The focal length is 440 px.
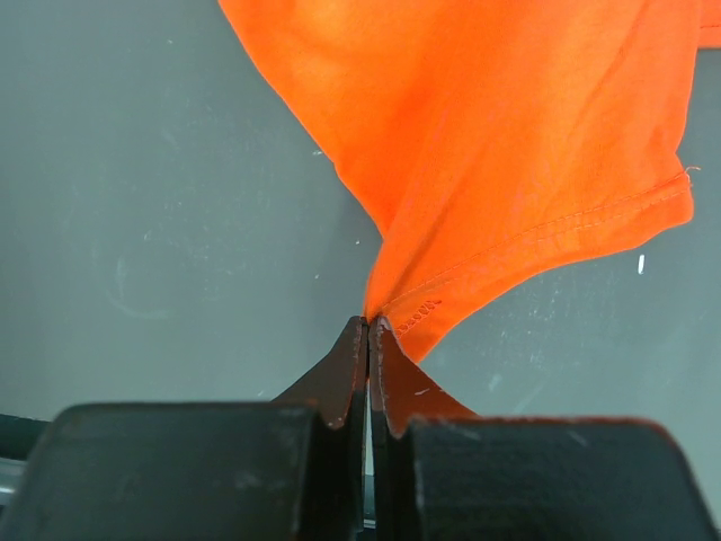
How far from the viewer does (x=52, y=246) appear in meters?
0.194

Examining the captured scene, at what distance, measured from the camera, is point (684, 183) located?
6.70 inches

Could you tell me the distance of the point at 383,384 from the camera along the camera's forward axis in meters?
0.088

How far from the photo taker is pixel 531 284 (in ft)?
0.612

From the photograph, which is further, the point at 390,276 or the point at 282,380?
the point at 282,380

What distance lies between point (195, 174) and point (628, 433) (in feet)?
0.608

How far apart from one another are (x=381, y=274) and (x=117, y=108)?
12.9 cm

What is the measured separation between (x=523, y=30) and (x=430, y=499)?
169mm

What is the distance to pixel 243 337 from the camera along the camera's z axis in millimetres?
198

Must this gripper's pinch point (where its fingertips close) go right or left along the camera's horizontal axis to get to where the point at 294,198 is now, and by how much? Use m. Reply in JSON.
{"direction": "left", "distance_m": 0.031}

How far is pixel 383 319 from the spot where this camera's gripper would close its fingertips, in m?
0.009

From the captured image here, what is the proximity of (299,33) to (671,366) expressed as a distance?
0.209 metres

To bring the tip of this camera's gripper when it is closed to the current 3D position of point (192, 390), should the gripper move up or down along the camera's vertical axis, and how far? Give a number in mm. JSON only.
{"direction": "down", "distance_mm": 36}

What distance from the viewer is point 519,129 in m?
0.164

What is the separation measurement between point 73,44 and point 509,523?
0.733 ft

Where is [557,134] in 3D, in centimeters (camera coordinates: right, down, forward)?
(7.2, -5.2, 16.5)

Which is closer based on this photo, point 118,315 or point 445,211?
point 445,211

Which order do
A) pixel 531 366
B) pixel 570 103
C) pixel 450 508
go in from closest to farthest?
pixel 450 508, pixel 570 103, pixel 531 366

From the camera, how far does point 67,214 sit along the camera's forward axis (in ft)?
0.625

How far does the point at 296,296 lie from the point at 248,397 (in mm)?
54

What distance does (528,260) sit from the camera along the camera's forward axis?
0.582 feet

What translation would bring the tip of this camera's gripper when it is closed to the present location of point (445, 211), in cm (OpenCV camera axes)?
(2.9, -4.2, 1.8)

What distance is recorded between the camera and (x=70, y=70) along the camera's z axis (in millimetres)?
178

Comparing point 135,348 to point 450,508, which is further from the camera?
point 135,348

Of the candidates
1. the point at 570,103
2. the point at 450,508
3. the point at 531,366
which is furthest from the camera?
the point at 531,366

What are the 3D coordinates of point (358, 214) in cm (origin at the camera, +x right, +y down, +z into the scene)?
(-0.3, -2.4, 18.5)

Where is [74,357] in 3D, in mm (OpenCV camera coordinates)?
(-136, 41, 204)
